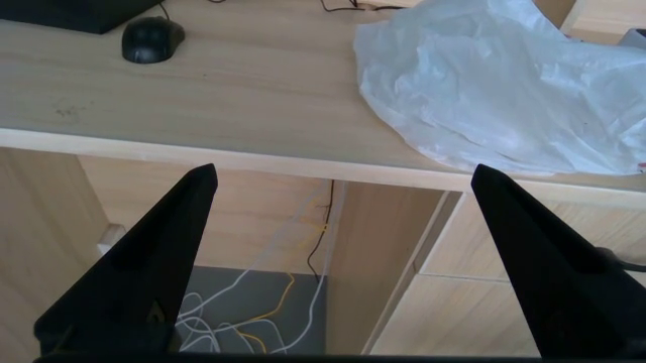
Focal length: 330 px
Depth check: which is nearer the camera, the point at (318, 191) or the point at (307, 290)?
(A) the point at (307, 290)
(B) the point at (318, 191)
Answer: B
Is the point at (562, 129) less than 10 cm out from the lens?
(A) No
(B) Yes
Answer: A
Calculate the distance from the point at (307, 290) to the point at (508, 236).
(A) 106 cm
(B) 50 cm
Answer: A
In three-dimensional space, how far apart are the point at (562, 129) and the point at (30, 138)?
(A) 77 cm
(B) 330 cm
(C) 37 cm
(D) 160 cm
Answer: C
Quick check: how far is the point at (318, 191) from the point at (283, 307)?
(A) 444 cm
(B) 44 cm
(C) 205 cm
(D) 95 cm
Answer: B
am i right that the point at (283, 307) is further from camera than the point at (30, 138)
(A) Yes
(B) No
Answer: A
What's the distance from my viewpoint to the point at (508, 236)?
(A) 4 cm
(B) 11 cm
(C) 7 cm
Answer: B
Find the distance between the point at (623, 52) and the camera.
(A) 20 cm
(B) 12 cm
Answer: A
